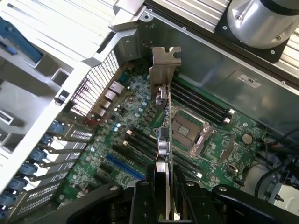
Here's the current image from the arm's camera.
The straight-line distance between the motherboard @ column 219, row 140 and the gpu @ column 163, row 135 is 0.24 m.
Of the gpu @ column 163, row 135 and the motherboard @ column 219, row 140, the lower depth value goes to the gpu.
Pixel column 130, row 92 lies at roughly 0.37 m from the camera.
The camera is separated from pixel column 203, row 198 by 0.09 m.
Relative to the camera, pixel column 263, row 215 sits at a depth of 0.08 m.
